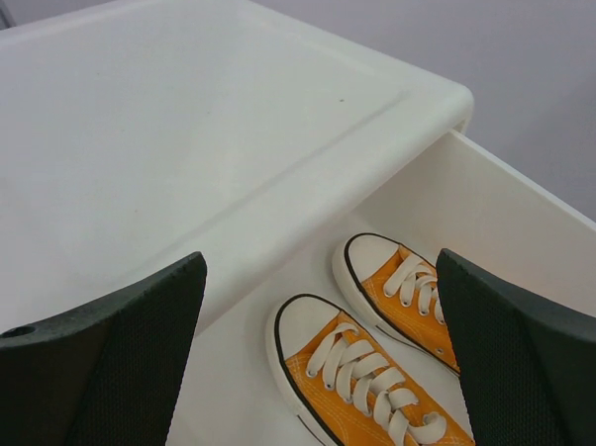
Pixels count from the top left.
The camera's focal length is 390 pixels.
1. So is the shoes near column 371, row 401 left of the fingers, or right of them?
right
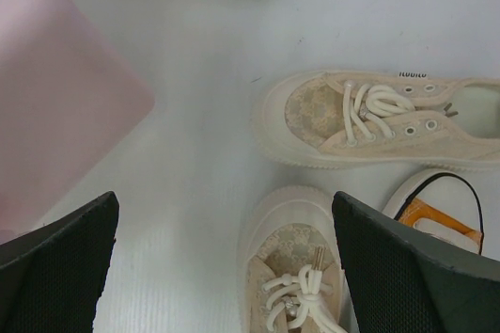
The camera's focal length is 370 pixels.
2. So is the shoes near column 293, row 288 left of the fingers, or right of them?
right
